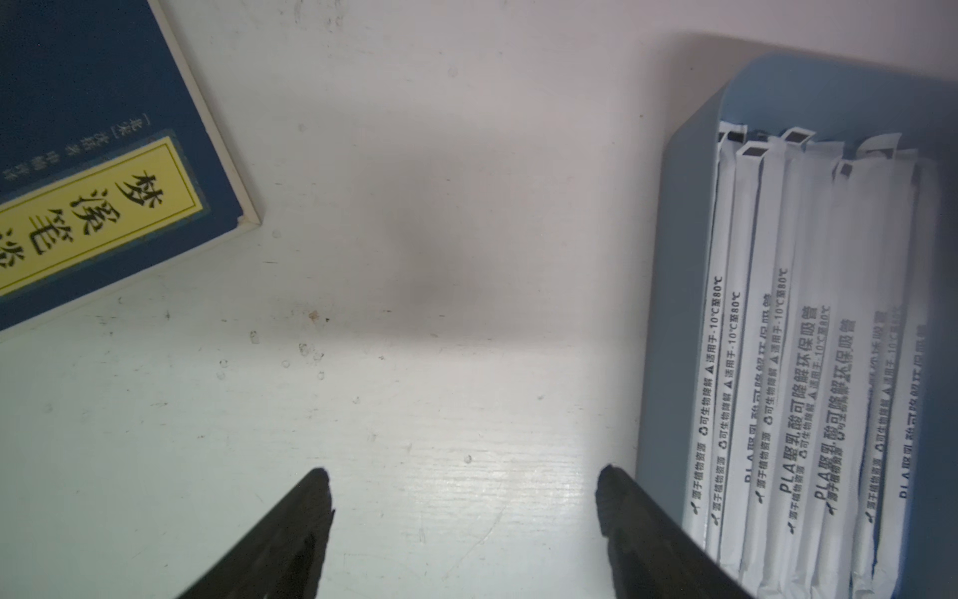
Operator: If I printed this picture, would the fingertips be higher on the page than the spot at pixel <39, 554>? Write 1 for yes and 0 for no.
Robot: 1
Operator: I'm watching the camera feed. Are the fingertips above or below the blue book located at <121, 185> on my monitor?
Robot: below
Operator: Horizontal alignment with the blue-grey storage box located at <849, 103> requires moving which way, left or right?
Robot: right
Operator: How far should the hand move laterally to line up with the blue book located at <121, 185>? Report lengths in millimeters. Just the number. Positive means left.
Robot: 142
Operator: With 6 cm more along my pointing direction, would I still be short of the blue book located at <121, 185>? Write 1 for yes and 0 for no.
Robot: 1
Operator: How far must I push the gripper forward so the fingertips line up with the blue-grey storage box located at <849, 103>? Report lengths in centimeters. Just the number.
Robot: 11.2
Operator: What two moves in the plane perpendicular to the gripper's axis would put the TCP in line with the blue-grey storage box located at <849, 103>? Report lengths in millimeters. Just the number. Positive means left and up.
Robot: [-172, 93]
